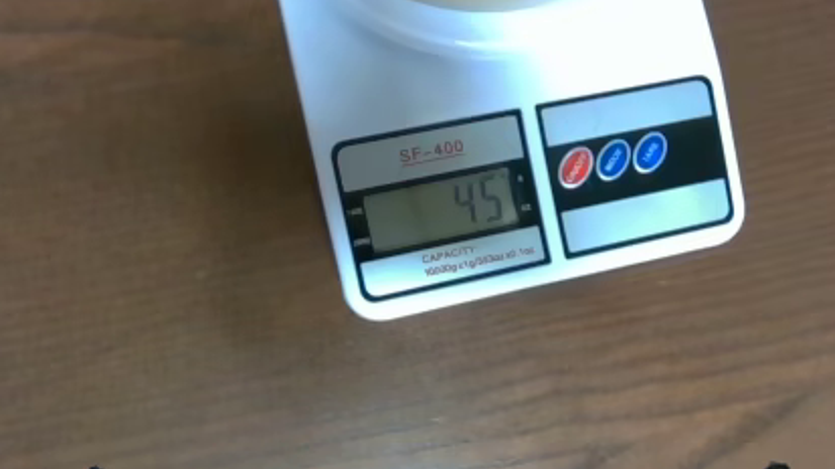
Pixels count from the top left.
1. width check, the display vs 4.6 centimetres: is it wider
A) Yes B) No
B)
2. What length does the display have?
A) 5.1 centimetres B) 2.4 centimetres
A)
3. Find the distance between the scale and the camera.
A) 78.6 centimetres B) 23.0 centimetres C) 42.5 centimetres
B)
